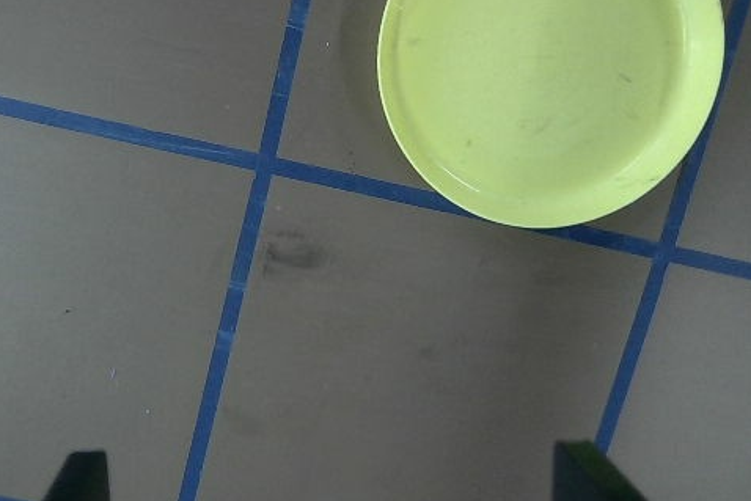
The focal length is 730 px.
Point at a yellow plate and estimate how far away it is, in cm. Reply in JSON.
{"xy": [550, 51], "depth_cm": 39.9}
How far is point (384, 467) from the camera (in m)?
0.444
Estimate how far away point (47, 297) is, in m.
0.422
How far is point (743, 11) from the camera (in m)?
0.399
